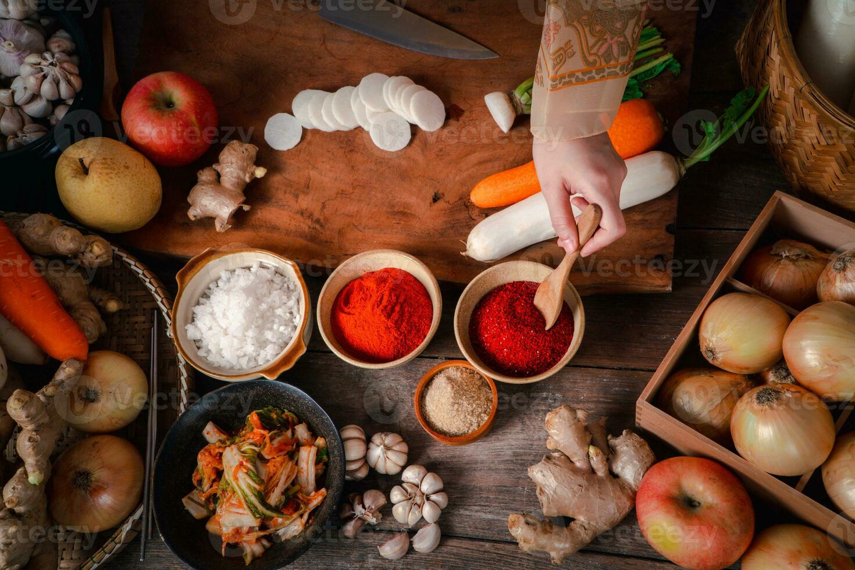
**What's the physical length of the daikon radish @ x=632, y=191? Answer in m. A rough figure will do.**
0.31 meters or so.

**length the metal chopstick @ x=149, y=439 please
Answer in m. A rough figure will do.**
around 0.22 meters

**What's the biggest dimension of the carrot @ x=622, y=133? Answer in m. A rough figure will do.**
Roughly 0.19 meters.

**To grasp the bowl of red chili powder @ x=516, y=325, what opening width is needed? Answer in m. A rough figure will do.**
Around 0.11 meters, I'd say.

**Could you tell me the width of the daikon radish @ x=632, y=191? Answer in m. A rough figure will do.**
Best guess: 0.04 meters.

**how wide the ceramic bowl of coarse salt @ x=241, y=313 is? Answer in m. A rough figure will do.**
Around 0.12 meters across.

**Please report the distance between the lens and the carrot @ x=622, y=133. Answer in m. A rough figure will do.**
The depth is 0.71 meters.

